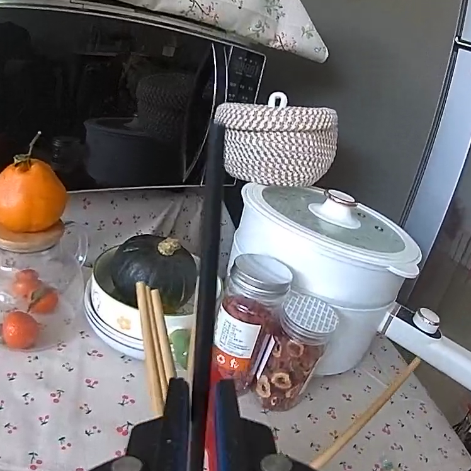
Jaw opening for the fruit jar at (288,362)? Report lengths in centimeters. 5.5 centimetres
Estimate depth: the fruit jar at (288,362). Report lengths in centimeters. 36.8 centimetres
